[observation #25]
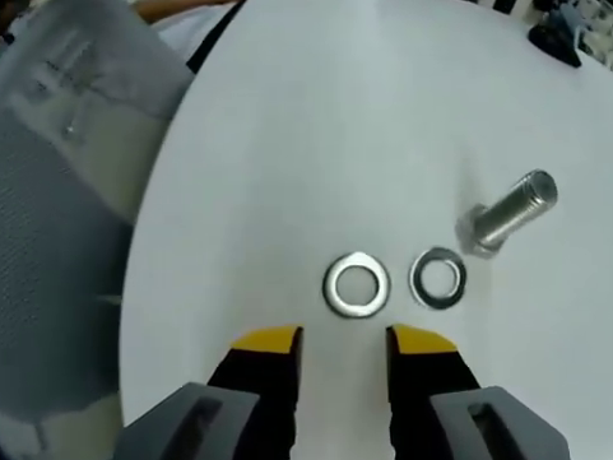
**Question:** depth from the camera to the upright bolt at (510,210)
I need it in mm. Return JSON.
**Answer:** {"value_mm": 96}

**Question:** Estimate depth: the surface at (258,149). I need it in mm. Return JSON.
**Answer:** {"value_mm": 171}

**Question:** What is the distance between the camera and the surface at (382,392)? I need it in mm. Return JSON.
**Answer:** {"value_mm": 117}

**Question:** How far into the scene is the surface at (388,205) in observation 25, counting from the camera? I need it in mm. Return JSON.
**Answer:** {"value_mm": 150}

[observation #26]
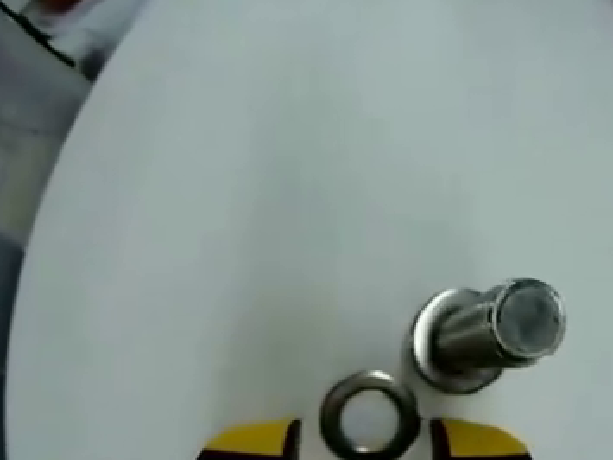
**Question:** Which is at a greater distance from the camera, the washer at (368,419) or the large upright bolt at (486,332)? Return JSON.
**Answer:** {"value": "washer"}

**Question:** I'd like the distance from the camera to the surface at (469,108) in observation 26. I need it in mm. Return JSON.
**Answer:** {"value_mm": 157}

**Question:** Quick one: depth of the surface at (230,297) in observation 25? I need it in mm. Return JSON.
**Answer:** {"value_mm": 141}

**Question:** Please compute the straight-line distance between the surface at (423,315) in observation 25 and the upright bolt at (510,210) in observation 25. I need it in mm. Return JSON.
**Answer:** {"value_mm": 69}

